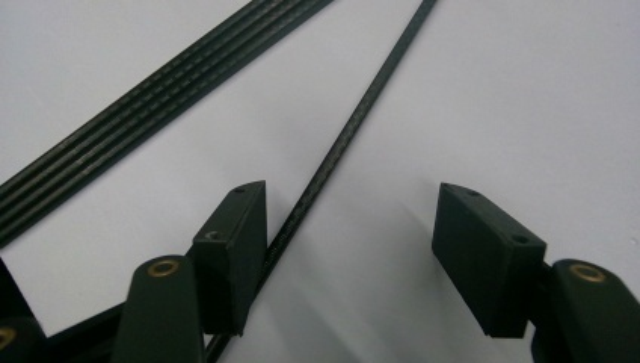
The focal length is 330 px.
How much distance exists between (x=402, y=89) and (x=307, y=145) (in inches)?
1.81

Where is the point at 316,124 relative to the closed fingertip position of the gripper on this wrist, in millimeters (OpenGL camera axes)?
(-10, 28, -14)

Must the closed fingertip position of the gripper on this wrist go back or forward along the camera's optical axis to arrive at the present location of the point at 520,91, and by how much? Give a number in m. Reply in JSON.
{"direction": "forward", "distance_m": 0.021}

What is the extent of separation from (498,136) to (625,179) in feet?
0.152

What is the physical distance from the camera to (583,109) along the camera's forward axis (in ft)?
0.426

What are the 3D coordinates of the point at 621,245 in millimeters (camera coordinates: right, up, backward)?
(102, -22, -110)

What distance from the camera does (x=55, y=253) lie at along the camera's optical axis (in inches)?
4.35

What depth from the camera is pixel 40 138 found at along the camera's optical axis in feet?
0.407

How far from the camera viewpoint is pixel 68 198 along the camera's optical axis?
11.7 cm

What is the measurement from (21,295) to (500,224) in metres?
0.143

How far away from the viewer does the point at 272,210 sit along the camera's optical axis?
11.4 centimetres

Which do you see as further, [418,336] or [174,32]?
[174,32]

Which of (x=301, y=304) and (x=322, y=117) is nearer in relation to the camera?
(x=301, y=304)

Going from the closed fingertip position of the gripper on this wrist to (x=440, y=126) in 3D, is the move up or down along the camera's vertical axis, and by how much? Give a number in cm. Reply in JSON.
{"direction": "up", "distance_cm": 2.8}

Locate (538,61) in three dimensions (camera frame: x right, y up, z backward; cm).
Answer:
(9.3, 5.1, -13.9)

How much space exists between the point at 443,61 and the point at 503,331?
0.359 feet

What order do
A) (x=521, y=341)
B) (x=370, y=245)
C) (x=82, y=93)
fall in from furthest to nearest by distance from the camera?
(x=82, y=93), (x=370, y=245), (x=521, y=341)

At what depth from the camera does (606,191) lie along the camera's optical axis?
0.117 m

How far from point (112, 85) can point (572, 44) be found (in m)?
0.197

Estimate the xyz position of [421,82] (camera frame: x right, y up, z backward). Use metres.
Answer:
(0.042, 0.041, -0.135)

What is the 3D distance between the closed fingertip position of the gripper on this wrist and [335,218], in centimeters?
0.7

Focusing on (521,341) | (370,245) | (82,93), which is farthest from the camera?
(82,93)

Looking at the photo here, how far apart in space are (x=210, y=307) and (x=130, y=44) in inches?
5.00

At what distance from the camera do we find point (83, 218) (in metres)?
0.115

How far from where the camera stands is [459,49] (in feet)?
0.464

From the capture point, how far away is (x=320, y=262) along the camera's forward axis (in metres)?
0.108
